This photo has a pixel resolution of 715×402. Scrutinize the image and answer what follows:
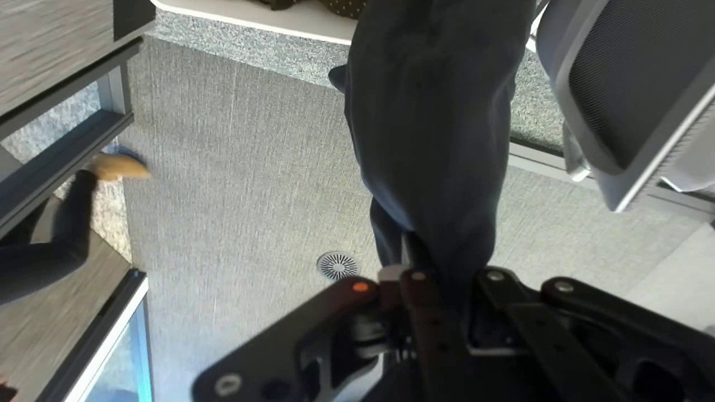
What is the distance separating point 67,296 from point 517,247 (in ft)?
7.083

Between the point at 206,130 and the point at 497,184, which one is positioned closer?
the point at 497,184

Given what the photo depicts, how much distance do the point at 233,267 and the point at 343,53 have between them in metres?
1.346

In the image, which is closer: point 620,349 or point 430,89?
point 620,349

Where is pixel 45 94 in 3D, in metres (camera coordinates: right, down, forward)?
(-0.775, -0.268, 1.015)

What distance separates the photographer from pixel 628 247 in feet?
5.996

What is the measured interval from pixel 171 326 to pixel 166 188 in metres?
1.199

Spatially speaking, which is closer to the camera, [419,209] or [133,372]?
[419,209]

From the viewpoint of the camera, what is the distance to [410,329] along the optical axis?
0.096 m

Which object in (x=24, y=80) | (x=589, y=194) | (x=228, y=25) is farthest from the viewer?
(x=589, y=194)

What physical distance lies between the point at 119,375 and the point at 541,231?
284.5cm

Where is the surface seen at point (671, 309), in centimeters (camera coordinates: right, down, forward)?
(156.1, 53.1, 204.7)

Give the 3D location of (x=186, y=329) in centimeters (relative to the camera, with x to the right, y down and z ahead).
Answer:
(-113.4, 83.3, 270.1)

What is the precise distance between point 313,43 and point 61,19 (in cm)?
75.5

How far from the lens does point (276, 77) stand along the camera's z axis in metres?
1.558

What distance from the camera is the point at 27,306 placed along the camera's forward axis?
5.833 feet

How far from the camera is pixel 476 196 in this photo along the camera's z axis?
15.2 centimetres

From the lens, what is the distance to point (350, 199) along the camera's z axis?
1.885 m

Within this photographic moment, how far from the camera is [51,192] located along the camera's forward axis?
137.6 centimetres

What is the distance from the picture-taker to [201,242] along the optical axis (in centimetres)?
216.0

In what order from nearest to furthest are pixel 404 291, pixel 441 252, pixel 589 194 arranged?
pixel 404 291
pixel 441 252
pixel 589 194

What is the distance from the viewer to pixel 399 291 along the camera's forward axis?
0.123 m

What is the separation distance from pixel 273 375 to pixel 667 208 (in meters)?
2.043
